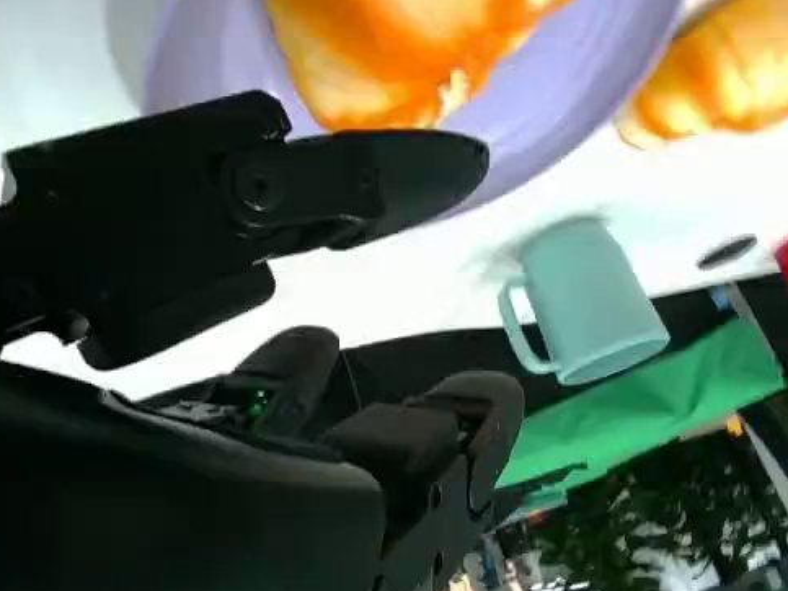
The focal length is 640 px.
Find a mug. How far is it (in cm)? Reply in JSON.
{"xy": [599, 324], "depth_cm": 42.2}
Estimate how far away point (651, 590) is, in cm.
397.4
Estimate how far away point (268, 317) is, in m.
0.43
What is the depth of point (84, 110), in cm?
22.8
